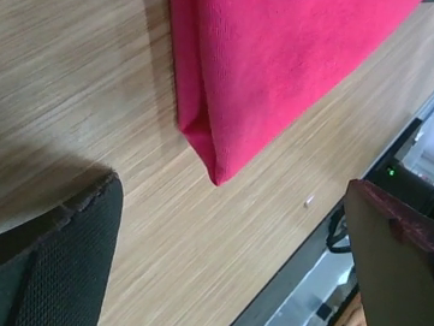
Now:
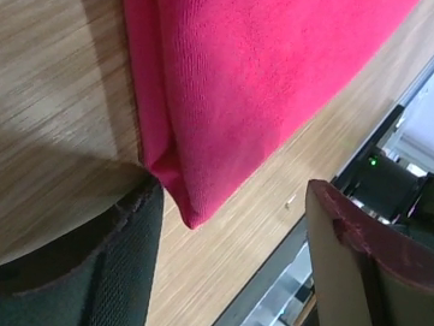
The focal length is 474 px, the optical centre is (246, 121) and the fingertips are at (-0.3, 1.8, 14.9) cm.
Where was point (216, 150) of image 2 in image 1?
[240, 109]
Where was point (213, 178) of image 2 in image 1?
[237, 135]
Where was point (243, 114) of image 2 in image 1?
[262, 82]
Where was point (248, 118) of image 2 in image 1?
[266, 86]
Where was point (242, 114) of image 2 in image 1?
[261, 82]
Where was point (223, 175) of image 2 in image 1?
[245, 134]
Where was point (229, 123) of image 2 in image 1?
[250, 87]
